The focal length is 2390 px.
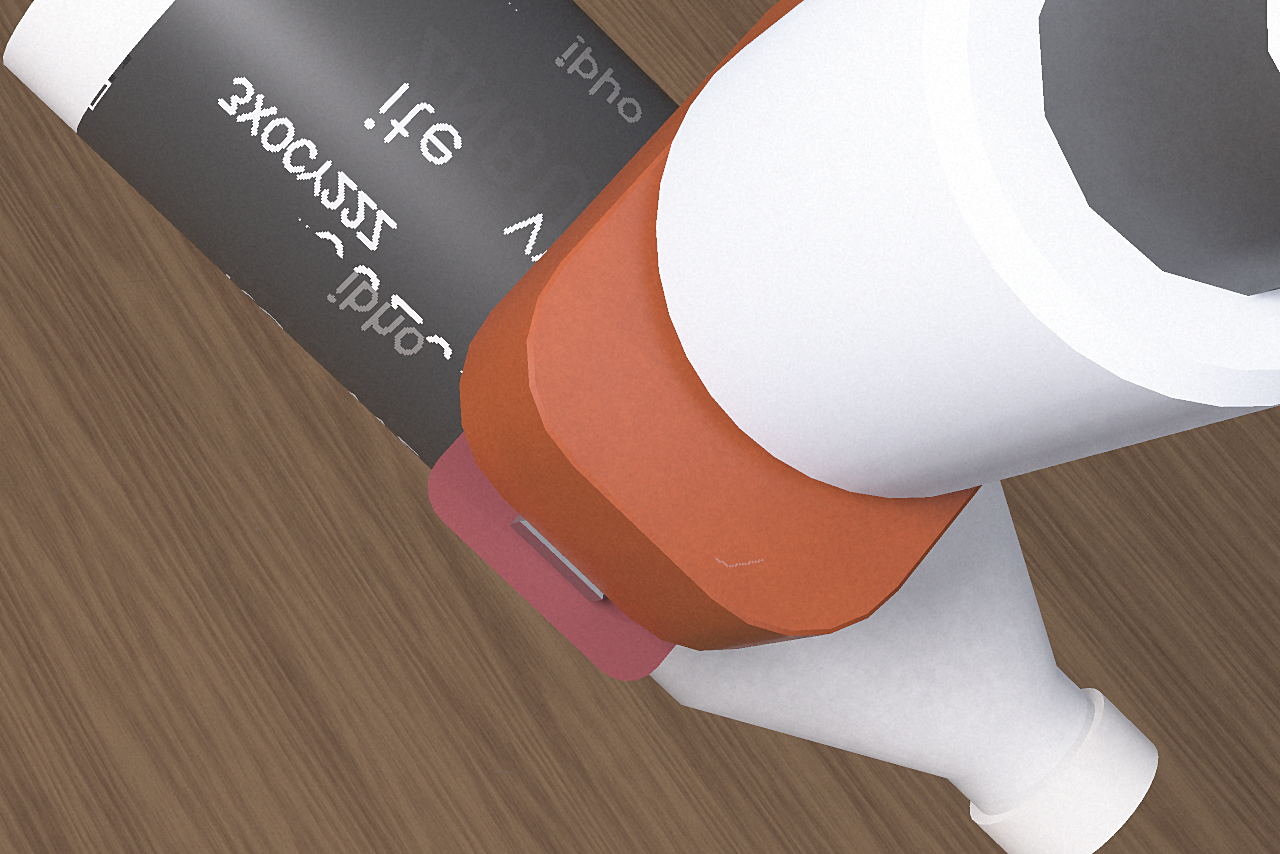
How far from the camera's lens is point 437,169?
343 millimetres

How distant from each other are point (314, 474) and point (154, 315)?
0.16m

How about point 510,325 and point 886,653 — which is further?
point 886,653

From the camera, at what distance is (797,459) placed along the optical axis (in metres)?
0.28

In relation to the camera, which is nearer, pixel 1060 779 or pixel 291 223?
pixel 291 223

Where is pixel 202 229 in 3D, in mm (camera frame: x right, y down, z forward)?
(-66, -30, 359)

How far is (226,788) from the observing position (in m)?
1.28

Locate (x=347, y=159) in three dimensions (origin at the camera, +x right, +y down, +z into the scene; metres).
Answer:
(-0.042, -0.038, 0.342)

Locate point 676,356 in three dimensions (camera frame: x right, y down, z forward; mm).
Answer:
(4, -9, 289)

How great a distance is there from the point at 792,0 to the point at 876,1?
8.1cm

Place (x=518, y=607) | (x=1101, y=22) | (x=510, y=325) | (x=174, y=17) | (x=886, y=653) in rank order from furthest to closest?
(x=518, y=607)
(x=886, y=653)
(x=174, y=17)
(x=510, y=325)
(x=1101, y=22)

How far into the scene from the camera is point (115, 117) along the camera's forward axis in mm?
351

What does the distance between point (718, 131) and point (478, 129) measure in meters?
0.08

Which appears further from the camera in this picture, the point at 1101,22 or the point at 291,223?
the point at 291,223

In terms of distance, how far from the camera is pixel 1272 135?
194 millimetres

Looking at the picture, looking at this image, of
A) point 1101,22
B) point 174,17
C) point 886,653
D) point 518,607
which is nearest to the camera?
point 1101,22

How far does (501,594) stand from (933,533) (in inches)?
41.63

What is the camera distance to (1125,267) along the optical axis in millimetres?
220

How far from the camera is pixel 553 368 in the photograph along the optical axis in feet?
0.93

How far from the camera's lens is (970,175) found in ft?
0.71

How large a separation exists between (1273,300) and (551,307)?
9.2 cm

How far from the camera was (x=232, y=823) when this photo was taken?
1274mm

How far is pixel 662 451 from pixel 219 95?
9.7cm
